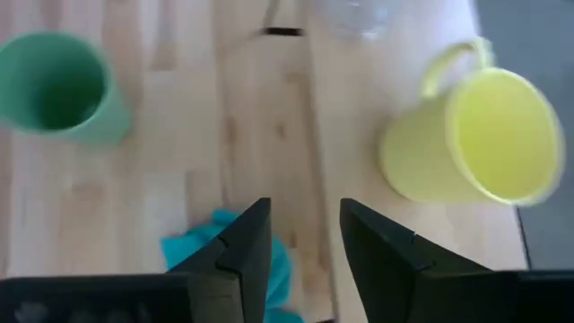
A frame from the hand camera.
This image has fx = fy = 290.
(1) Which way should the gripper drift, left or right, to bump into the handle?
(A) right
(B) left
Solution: A
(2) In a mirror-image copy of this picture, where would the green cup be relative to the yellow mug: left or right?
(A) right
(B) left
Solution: A
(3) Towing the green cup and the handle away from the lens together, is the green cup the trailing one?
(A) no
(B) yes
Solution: A
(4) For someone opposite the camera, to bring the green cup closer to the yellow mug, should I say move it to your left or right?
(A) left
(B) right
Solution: A
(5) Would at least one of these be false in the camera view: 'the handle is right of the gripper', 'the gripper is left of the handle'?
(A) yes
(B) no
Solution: B
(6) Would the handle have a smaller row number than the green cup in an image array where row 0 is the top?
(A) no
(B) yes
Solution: B
